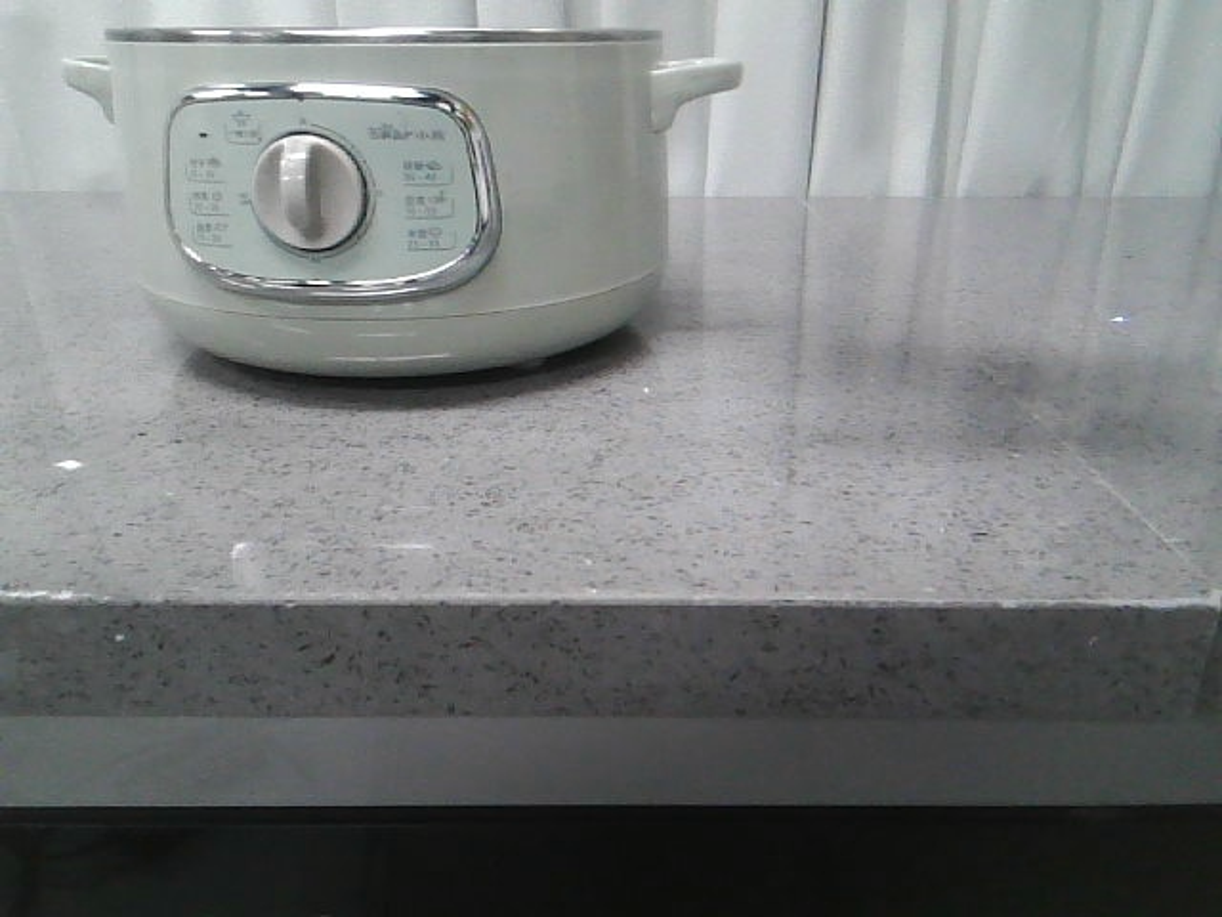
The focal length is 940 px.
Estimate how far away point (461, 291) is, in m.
0.351
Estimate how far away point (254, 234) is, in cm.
33.5
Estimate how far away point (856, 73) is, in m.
0.793
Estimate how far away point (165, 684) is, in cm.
26.1
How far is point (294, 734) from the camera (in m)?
0.291
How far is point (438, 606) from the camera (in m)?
0.251
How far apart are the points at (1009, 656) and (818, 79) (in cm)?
66.2
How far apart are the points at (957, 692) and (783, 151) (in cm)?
64.9
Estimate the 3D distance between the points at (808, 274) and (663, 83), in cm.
48.7
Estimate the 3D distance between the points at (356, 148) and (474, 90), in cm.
4.6
